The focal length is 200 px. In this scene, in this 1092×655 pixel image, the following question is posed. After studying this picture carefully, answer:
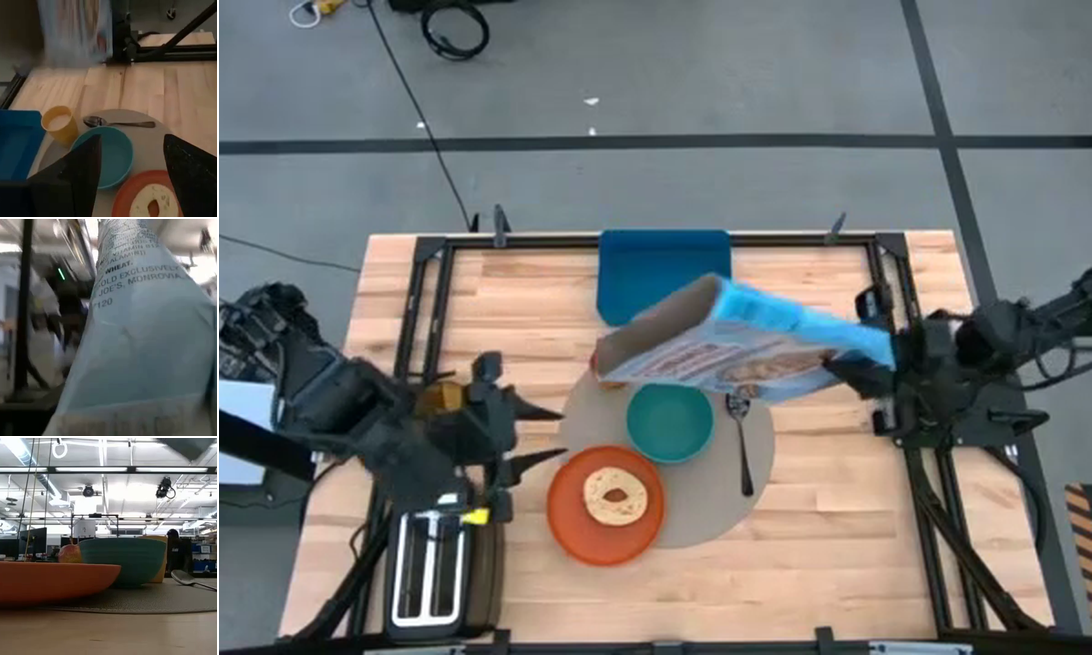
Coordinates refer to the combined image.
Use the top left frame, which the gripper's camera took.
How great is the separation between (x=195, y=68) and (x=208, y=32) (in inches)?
9.25

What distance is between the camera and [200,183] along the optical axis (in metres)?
0.07

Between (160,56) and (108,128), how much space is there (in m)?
0.39

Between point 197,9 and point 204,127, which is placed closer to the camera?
point 204,127

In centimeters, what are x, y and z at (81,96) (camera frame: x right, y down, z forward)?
(-9.3, -4.2, 67.5)

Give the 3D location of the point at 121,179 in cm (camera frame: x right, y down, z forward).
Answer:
(2.7, 14.5, 39.6)

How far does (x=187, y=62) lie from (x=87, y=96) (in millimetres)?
379

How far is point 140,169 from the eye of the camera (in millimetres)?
472

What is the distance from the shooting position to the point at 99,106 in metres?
0.63

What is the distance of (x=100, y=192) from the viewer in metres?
0.45

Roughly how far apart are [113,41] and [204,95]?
363 millimetres

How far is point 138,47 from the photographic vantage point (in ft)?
2.47

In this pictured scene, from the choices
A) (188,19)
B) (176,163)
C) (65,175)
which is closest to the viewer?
(65,175)

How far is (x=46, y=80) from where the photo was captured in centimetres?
76.0

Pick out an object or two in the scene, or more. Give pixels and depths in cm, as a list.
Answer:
- small orange-yellow cup (59,123): 50.5 cm

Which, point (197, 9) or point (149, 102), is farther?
point (197, 9)

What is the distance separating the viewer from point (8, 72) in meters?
2.42

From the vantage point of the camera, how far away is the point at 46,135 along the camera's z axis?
0.59m
